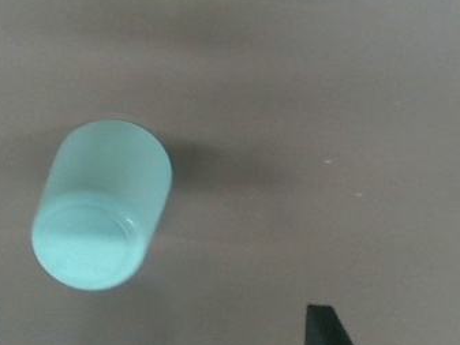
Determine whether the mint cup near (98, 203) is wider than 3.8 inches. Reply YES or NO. NO
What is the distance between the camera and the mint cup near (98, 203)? 9.7 inches
